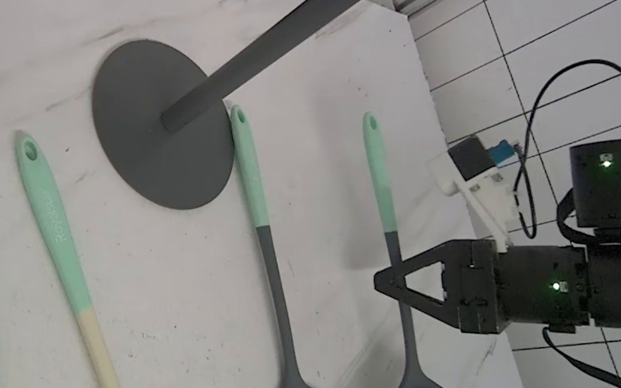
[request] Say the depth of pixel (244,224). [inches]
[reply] 18.4
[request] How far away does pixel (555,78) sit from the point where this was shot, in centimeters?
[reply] 74.8
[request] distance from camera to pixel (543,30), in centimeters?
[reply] 76.7
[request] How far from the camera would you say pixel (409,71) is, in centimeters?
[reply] 80.9
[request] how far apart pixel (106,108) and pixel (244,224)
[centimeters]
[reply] 15.4
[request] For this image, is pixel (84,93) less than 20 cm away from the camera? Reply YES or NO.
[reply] NO
